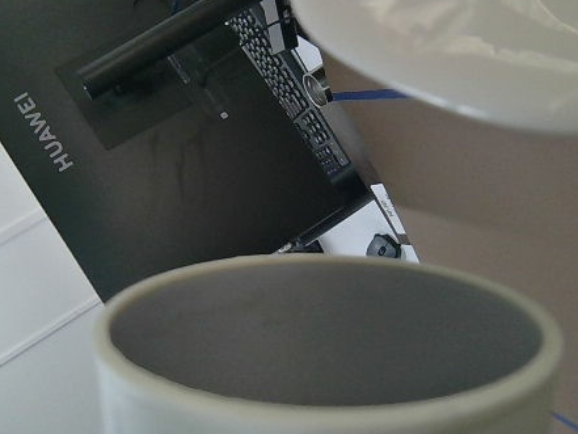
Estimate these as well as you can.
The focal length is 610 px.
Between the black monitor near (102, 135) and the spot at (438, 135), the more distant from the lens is the black monitor near (102, 135).
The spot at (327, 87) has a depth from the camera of 33.5 inches.
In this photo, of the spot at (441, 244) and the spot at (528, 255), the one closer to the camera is the spot at (528, 255).
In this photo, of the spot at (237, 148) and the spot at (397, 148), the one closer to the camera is the spot at (397, 148).
